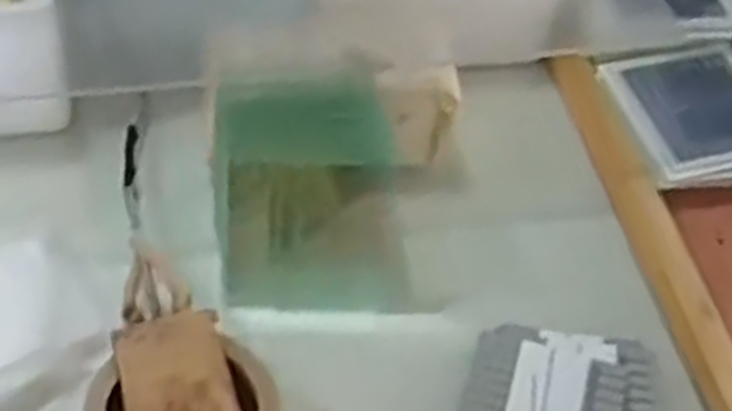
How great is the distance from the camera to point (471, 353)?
0.543m

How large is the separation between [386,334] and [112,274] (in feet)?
0.504

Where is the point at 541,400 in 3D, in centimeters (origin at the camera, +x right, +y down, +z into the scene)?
(8.8, 10.0, 53.0)

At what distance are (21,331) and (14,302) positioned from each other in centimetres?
1.7

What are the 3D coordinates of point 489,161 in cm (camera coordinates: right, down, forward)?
(7.9, -2.8, 67.6)

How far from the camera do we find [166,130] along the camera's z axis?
2.083 ft

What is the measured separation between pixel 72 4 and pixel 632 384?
426 millimetres

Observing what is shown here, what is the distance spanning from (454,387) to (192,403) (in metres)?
0.138

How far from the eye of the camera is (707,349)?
0.555 metres

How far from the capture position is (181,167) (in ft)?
2.041

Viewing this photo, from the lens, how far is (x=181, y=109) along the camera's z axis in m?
0.641

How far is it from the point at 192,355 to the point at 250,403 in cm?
3.8

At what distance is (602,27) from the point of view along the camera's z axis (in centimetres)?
65.9

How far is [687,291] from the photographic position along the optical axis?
0.579 meters

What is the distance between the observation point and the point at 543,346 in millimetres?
555

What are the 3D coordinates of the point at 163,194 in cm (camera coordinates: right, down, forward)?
(-12.5, -0.7, 61.4)

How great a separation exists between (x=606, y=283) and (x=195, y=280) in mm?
240

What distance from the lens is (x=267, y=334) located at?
1.770 ft
